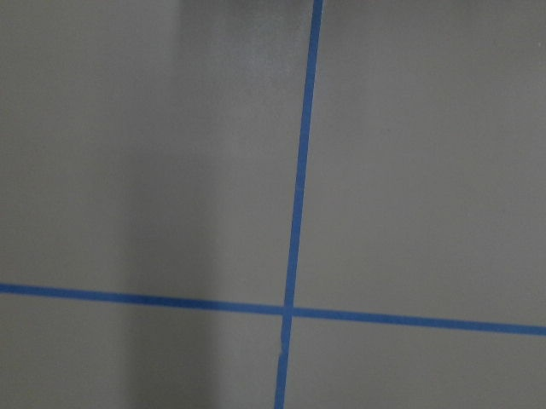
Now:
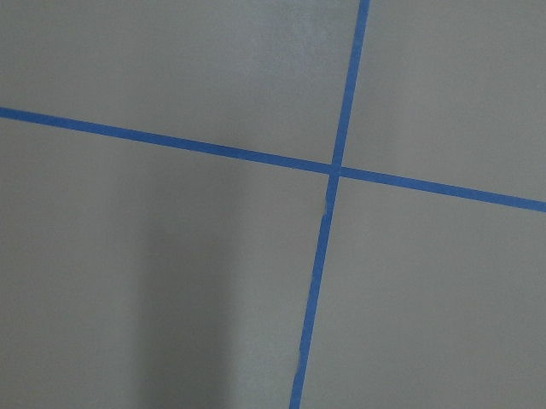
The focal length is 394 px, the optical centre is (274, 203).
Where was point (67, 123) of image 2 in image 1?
[26, 289]
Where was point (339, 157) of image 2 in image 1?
[290, 298]
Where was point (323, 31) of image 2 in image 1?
[266, 180]
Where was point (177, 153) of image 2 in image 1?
[135, 309]
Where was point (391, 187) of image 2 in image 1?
[341, 322]
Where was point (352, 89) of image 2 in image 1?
[298, 233]
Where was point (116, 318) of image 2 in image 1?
out of view
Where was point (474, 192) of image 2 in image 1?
[418, 319]
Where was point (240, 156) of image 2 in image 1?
[196, 306]
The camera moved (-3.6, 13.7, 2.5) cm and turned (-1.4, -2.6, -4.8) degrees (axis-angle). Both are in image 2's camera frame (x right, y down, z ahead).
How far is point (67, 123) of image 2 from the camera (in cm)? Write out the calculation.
Match in image 1: (26, 289)
Lens distortion: small
Corrected for the turn = (26, 289) rotated by (1.4, 2.6, 4.8) degrees = (46, 257)
Disparity in y = 257 - 123 = 134 px
Pixels from centre = 257 - 203 = 54 px
Depth = (focal length * move down - pixels from centre * move ahead) / disparity = (394 * 13.7 - 54 * 2.5) / 134 = (5397.8 - 135) / 134 = 5262.8 / 134 = 39.3 cm
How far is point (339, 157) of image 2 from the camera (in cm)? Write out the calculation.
Match in image 1: (290, 298)
Lens distortion: small
Corrected for the turn = (290, 298) rotated by (1.4, 2.6, 4.8) degrees = (300, 290)
Disparity in y = 290 - 157 = 133 px
Pixels from centre = 290 - 203 = 87 px
Depth = (focal length * move down - pixels from centre * move ahead) / disparity = (394 * 13.7 - 87 * 2.5) / 133 = (5397.8 - 217.5) / 133 = 5180.3 / 133 = 38.9 cm
